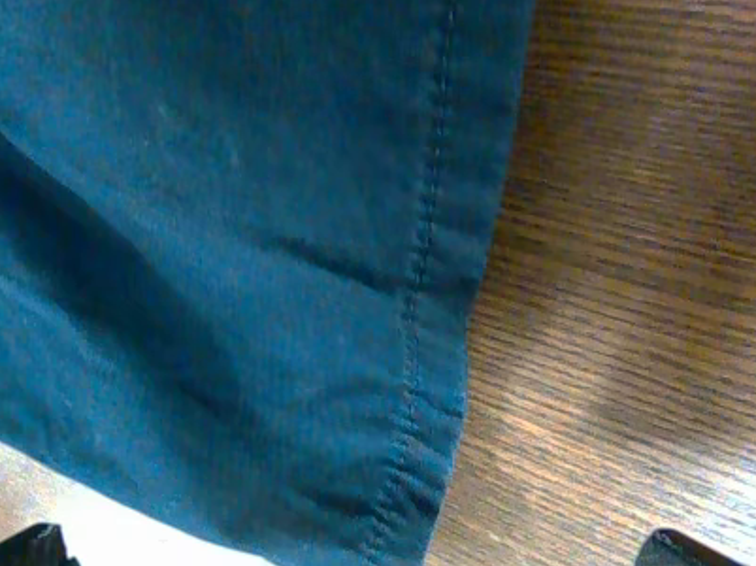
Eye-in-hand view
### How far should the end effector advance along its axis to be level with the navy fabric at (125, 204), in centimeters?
roughly 7.1 cm

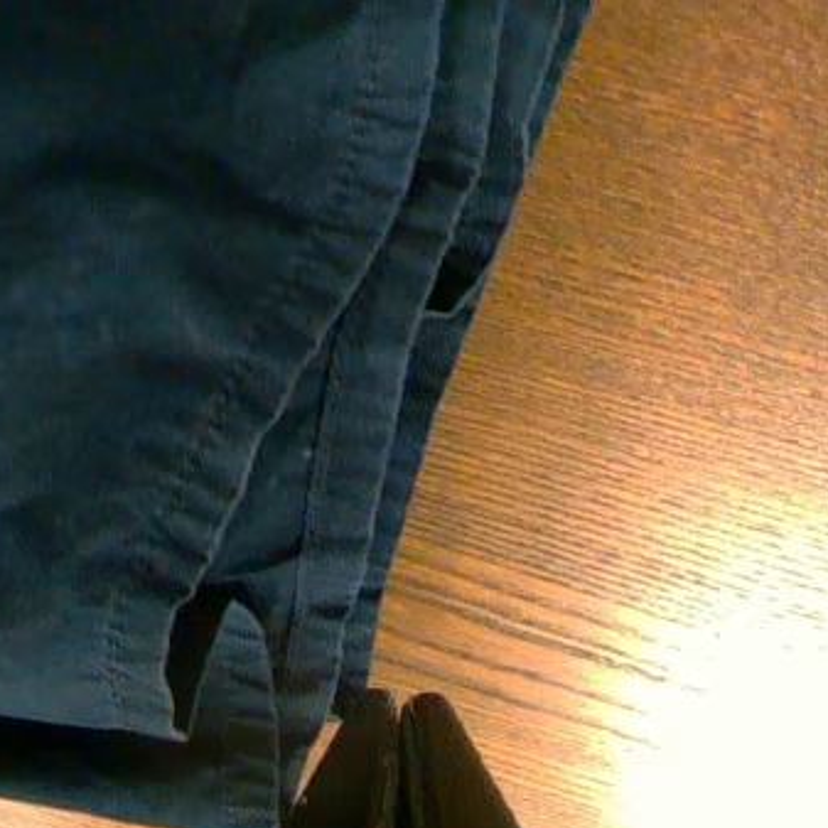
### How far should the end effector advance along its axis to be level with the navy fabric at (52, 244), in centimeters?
roughly 7.1 cm

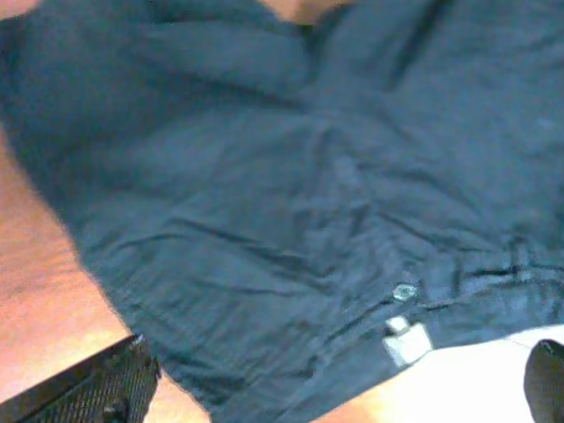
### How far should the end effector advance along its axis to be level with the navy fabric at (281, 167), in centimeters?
roughly 30.3 cm

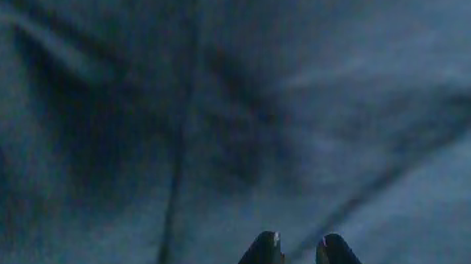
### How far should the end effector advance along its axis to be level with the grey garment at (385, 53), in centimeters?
roughly 5.3 cm

